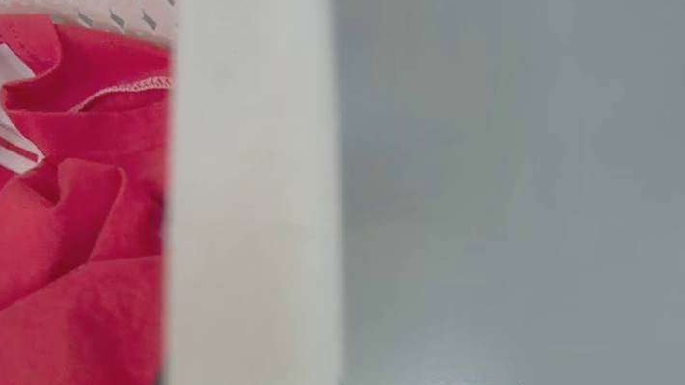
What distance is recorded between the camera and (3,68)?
136 mm

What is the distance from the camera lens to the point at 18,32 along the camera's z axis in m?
0.133

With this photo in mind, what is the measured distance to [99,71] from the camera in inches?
5.35

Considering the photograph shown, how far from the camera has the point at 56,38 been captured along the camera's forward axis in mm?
131
